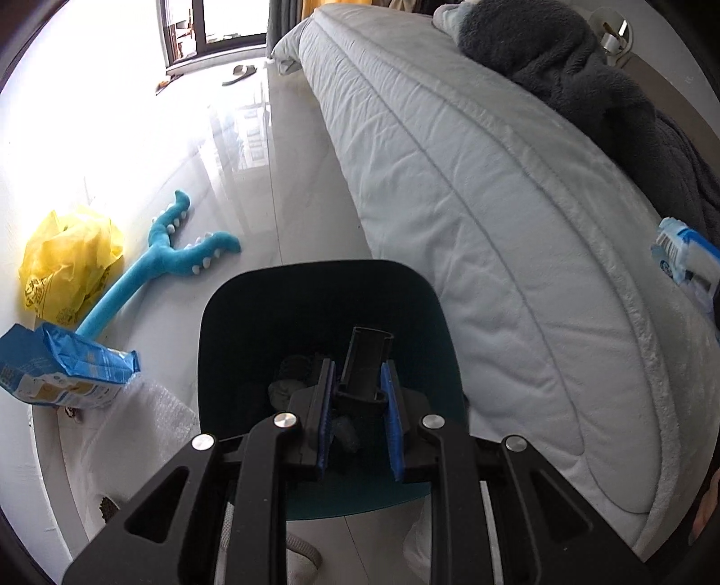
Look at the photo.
nearer the camera? the surface at x=152, y=201 or the surface at x=162, y=238
A: the surface at x=152, y=201 B: the surface at x=162, y=238
Answer: B
does the surface at x=549, y=378 exceed 6 cm in distance from the camera
A: Yes B: No
Answer: A
Give me the range from the camera to the surface at x=479, y=100.
A: 17.4 cm B: 30.8 cm
Answer: A
Give the depth of the surface at x=392, y=75 relative to the camera.
A: 24.9 cm B: 11.0 cm C: 16.6 cm
Answer: A
Which is the closer of the two, the surface at x=218, y=335 or the surface at x=544, y=289?
A: the surface at x=544, y=289 B: the surface at x=218, y=335
Answer: A
